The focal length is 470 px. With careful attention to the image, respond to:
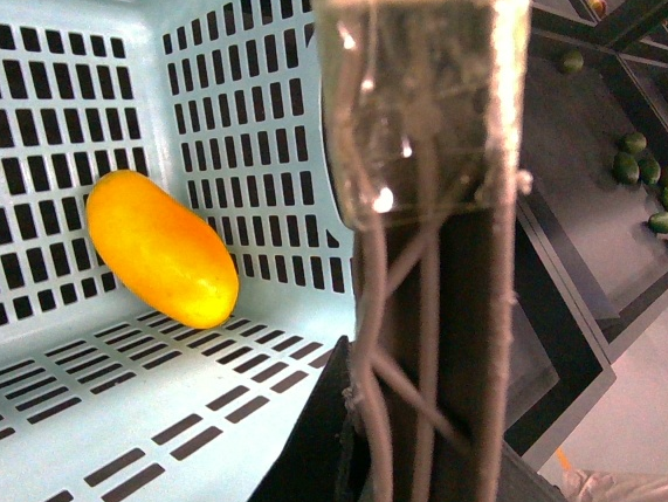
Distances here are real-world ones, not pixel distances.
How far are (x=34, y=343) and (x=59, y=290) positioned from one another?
3.4 centimetres

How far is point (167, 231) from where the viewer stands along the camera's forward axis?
28.3cm

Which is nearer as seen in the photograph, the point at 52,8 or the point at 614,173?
the point at 52,8

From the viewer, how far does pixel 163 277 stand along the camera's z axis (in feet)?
0.90

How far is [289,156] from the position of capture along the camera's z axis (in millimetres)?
274

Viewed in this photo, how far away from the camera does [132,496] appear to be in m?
0.18

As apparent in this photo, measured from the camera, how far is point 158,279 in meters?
0.27

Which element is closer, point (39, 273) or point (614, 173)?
point (39, 273)

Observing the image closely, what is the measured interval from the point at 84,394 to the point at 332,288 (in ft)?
0.47

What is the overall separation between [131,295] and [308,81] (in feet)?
0.61

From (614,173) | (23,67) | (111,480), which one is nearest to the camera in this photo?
(111,480)

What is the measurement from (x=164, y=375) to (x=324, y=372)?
0.19m

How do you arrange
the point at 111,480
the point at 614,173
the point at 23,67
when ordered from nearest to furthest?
the point at 111,480, the point at 23,67, the point at 614,173

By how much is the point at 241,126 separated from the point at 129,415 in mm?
176

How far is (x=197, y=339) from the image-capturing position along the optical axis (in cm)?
27.9

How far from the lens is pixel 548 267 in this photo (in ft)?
2.18

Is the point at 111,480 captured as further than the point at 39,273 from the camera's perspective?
No

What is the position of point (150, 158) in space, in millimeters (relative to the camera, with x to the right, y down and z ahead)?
(-128, -64, 324)

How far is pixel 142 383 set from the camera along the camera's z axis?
0.24 meters

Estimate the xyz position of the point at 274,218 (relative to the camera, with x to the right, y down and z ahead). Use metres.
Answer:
(-0.038, -0.020, 0.294)

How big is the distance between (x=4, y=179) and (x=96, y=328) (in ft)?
0.34

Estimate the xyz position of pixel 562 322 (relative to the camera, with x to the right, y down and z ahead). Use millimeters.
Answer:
(321, 101, 657)

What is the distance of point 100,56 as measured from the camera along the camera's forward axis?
29.3 cm
